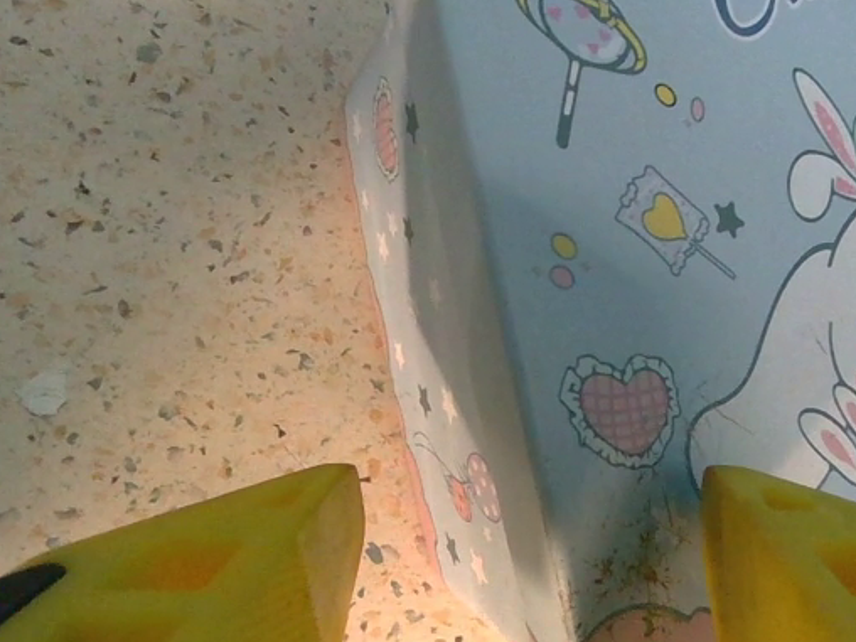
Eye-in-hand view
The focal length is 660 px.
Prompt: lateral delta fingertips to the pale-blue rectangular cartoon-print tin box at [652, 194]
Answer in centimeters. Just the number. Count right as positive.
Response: 1.9

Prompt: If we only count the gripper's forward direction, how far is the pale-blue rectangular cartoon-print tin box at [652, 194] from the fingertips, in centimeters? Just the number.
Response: 2.7

